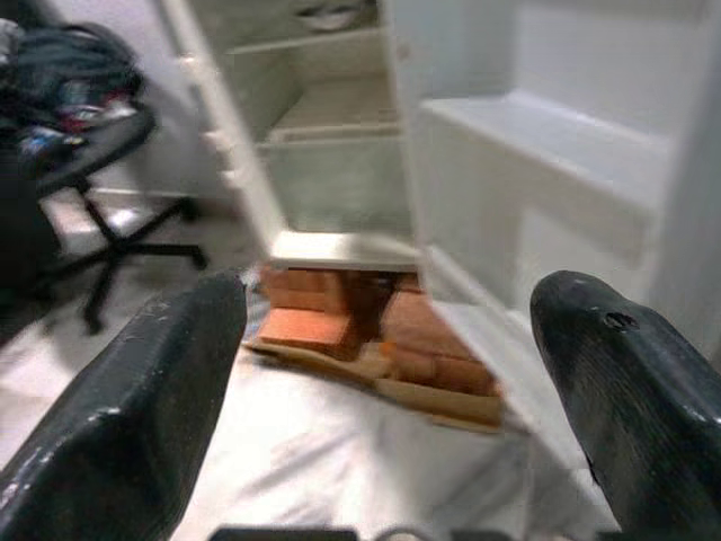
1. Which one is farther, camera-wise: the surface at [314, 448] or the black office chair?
the black office chair
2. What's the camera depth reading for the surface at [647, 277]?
about 32.0 cm
